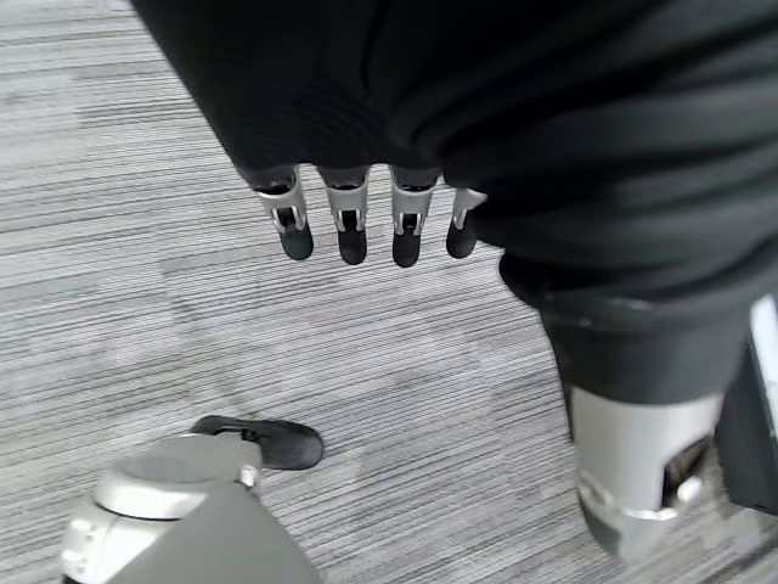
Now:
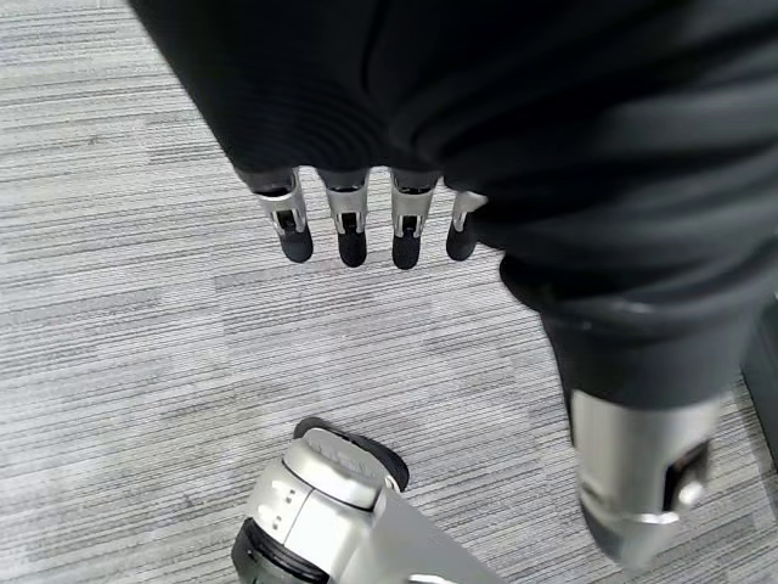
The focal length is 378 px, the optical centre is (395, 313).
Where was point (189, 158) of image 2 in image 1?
[126, 121]
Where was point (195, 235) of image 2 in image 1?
[136, 212]
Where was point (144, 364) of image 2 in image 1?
[84, 358]
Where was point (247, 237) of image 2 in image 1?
[197, 215]
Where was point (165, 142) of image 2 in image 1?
[98, 102]
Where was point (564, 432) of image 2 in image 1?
[524, 415]
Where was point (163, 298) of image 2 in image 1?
[102, 285]
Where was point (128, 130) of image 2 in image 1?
[53, 87]
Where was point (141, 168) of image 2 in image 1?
[70, 133]
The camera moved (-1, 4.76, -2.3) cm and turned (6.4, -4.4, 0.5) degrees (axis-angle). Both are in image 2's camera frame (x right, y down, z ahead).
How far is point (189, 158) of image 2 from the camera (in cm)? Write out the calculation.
In image 1: (126, 121)
Lens distortion: small
Without the rotation = (126, 121) rotated by (-6.4, 4.4, -0.5) degrees = (177, 181)
Disparity in y = 181 − 158 = 23 px
Pixels from centre = 181 − 313 = -132 px
Depth = (focal length × move down − pixels from centre × move ahead) ÷ disparity = (378 × 4.76 − (-132) × (-2.3)) ÷ 23 = (1799.28 − 303.6) ÷ 23 = 1495.68 ÷ 23 = 65.0 cm
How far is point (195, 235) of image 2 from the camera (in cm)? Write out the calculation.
In image 1: (136, 212)
Lens distortion: small
Without the rotation = (136, 212) rotated by (-6.4, 4.4, -0.5) degrees = (181, 262)
Disparity in y = 262 − 235 = 27 px
Pixels from centre = 262 − 313 = -51 px
Depth = (focal length × move down − pixels from centre × move ahead) ÷ disparity = (378 × 4.76 − (-51) × (-2.3)) ÷ 27 = (1799.28 − 117.3) ÷ 27 = 1681.98 ÷ 27 = 62.3 cm
